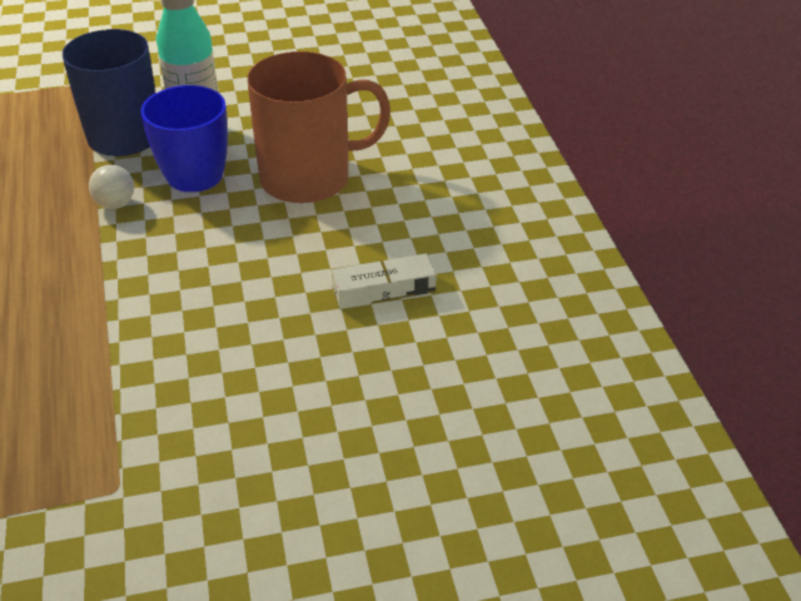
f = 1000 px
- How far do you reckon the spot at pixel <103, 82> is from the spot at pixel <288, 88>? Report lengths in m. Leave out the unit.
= 0.169
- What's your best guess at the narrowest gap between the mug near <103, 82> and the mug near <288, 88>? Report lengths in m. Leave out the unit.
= 0.114
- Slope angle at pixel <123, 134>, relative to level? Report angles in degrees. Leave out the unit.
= 87
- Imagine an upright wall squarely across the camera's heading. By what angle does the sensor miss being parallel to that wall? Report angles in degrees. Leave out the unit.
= 43
